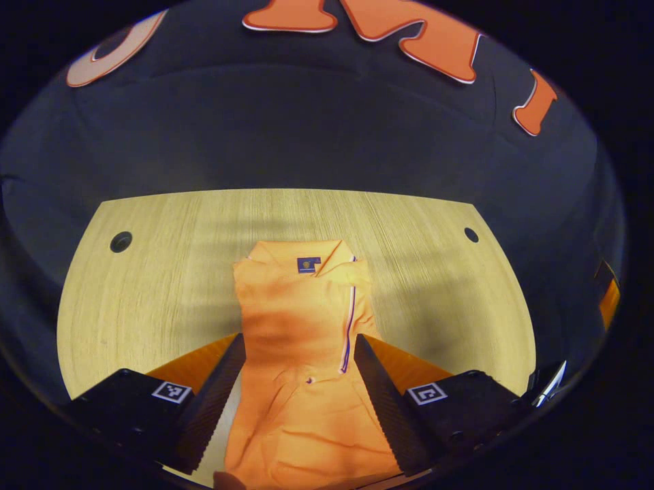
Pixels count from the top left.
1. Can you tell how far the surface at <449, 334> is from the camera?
The camera is 32.8 centimetres from the surface at <449, 334>.
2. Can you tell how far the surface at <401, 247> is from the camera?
The camera is 43.1 centimetres from the surface at <401, 247>.
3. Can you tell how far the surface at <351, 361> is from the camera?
The camera is 26.7 centimetres from the surface at <351, 361>.
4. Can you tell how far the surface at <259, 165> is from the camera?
The camera is 37.9 centimetres from the surface at <259, 165>.
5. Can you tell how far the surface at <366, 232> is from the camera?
The camera is 43.5 centimetres from the surface at <366, 232>.
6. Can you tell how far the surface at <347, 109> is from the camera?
The camera is 28.1 centimetres from the surface at <347, 109>.
